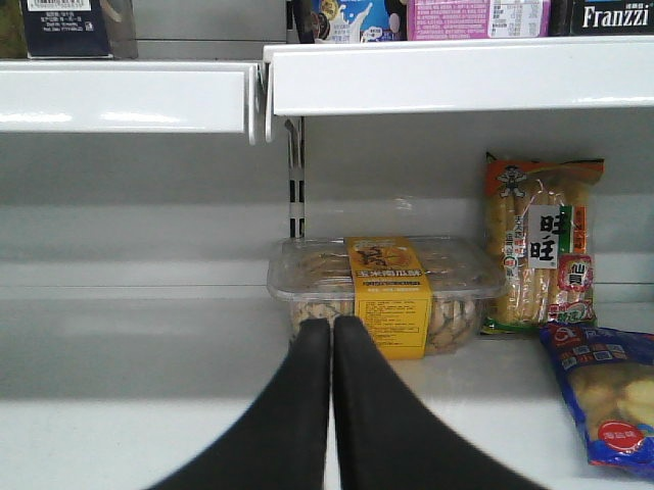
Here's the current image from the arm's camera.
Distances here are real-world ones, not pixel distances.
**How far is the point at x=302, y=386 located from the point at x=498, y=396? No need to be exact.**
approximately 437 mm

**Please report the distance between the lens and the point at x=221, y=278. No need to be exact.**
approximately 649 mm

**The point at x=603, y=455 nearer to the lens than the point at x=302, y=386?**
no

**Depth of the point at x=261, y=17 from the viewer? No need to be exact.**
approximately 554 mm

**For my depth test, please say which of the point at x=472, y=30 and the point at x=399, y=363 is the farther object.**
the point at x=399, y=363

**how far away is the point at x=472, y=30 from the point at x=399, y=363
No need to be exact.**
approximately 329 mm

**Is the point at x=498, y=396 at less than 660 mm from the camera?**
yes

